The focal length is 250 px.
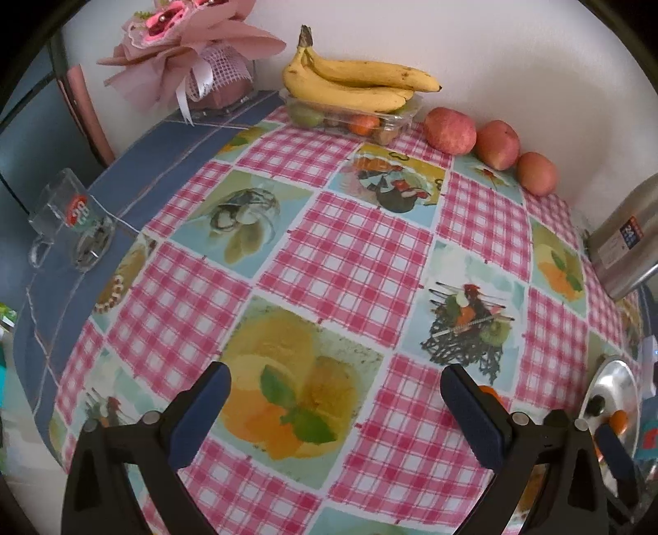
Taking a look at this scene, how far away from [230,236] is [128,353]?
15.1cm

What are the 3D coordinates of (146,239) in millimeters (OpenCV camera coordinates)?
(-209, -56, 221)

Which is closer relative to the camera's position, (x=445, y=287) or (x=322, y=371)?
(x=322, y=371)

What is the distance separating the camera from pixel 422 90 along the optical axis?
254mm

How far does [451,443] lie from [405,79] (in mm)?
410

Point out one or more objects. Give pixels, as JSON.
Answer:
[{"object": "glass mug", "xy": [61, 222]}, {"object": "loose orange", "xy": [491, 392]}]

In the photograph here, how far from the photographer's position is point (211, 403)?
0.08 metres

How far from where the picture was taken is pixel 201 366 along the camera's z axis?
0.17 meters

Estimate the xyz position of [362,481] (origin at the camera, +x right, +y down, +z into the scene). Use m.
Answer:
(0.021, 0.137, 0.142)

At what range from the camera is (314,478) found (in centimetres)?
14.2

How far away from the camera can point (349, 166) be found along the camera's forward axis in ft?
0.88

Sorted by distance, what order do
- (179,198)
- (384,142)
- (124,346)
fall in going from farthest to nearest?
(384,142)
(179,198)
(124,346)

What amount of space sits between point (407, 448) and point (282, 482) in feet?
0.31

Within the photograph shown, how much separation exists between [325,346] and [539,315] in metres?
0.22

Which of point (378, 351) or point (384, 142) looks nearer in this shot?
point (378, 351)

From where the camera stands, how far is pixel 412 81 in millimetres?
240

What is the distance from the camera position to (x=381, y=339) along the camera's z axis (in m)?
0.19

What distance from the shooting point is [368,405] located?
0.17 metres
